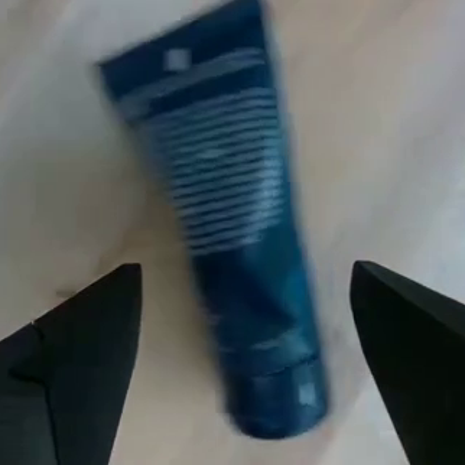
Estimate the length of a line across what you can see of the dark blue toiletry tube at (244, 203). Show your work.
Actual size ≈ 9.7 cm
Endpoints: (177, 27), (324, 413)
Size in pixels = sqrt((324 - 177)^2 + (413 - 27)^2) = 413 px
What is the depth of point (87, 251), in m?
0.12
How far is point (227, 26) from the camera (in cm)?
9.7
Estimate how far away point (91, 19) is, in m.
0.12
